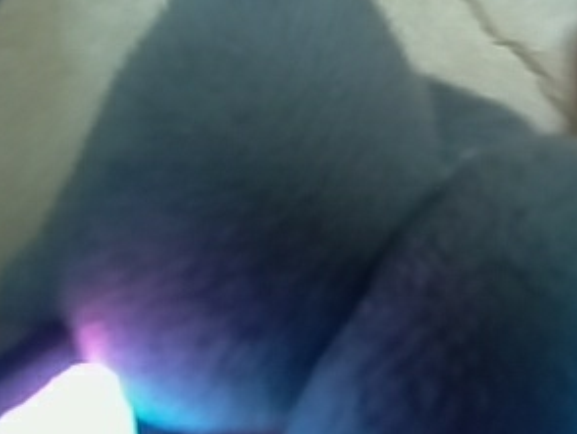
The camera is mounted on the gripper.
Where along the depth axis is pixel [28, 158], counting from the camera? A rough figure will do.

3 inches

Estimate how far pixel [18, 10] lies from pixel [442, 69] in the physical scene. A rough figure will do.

2 inches

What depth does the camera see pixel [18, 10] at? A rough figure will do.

3 inches

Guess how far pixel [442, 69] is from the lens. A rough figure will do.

3 inches

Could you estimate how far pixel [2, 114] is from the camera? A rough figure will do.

3 inches

